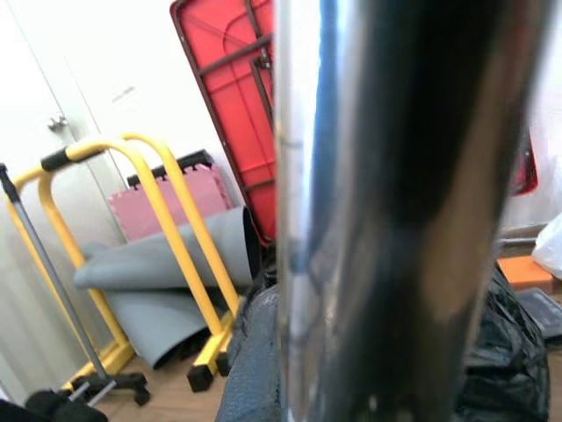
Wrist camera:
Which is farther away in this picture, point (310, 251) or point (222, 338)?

point (222, 338)

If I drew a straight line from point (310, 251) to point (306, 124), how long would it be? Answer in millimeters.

23 millimeters

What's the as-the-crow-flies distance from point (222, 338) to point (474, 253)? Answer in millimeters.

1093 millimeters

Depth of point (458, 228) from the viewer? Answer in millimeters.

63 millimeters

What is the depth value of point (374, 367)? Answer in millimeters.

65 millimeters

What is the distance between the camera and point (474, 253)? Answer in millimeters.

65 millimeters

